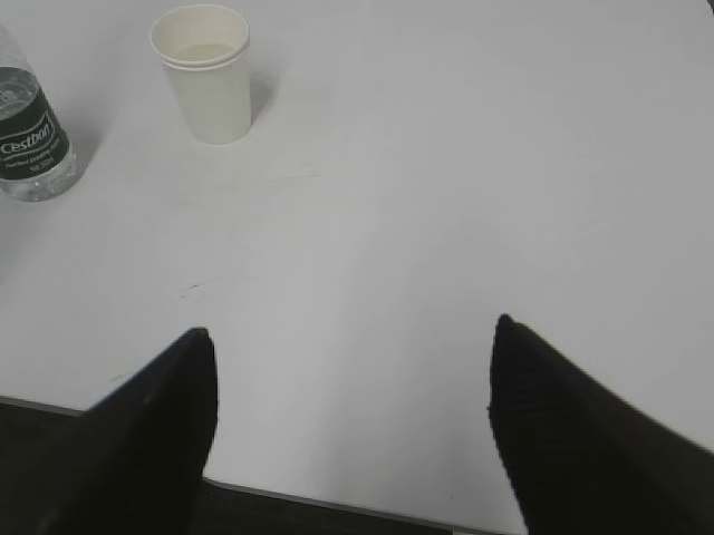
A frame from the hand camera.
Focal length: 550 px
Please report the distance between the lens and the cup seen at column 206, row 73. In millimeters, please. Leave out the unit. 379
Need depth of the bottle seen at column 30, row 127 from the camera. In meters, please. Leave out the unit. 0.366
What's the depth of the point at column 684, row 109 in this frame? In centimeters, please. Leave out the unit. 49.8
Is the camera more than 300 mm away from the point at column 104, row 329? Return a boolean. True
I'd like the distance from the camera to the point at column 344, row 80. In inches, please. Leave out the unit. 19.8
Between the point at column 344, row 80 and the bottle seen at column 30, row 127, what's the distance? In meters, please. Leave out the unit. 0.256
